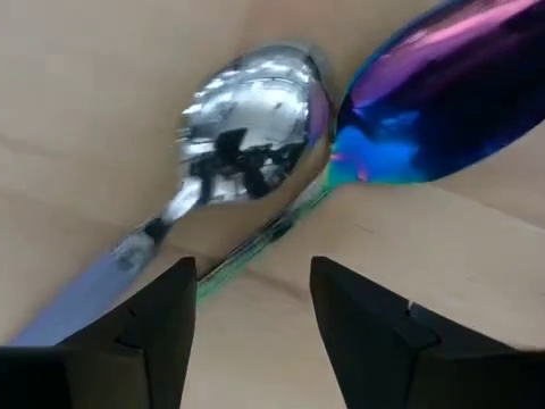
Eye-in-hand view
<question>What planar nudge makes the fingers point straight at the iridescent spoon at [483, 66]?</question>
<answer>Correction is 2.1in right and 2.2in up.</answer>
